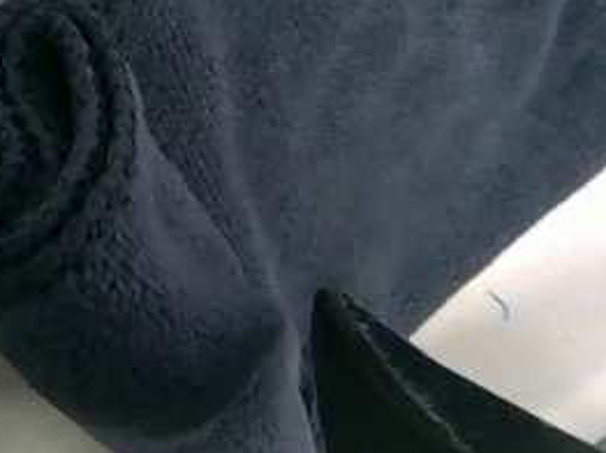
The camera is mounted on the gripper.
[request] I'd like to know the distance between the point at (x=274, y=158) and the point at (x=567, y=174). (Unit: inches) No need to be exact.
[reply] 5
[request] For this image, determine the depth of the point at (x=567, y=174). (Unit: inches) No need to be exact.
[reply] 10
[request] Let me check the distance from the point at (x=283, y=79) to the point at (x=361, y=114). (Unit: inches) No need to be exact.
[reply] 1
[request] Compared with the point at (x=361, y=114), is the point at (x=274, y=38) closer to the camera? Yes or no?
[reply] yes
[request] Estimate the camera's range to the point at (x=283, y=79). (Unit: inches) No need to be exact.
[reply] 6
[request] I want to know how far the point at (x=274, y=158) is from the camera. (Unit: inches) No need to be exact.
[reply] 7
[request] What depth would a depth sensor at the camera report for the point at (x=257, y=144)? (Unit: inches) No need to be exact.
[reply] 6
